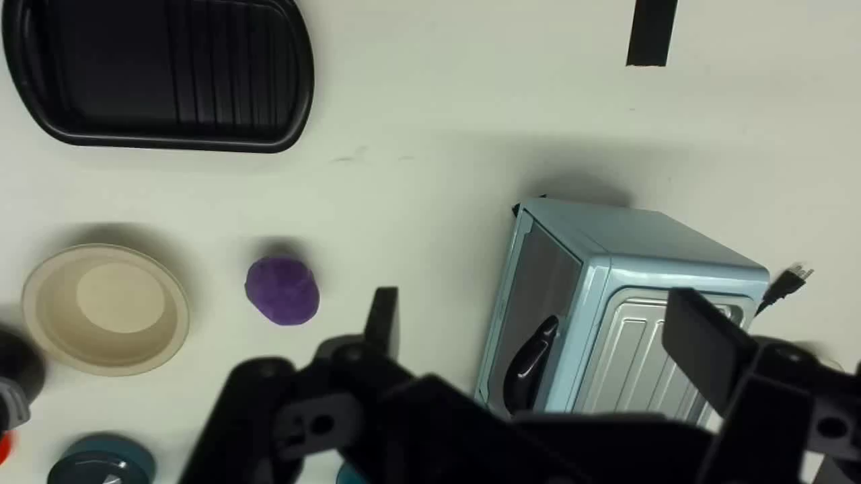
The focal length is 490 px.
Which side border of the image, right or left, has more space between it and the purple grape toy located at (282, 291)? right
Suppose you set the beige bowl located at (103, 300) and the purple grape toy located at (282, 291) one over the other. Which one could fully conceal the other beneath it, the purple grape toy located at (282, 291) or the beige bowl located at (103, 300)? the beige bowl
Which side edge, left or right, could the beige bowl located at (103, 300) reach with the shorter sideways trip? left
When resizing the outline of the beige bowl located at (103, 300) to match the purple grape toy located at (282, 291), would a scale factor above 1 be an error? yes
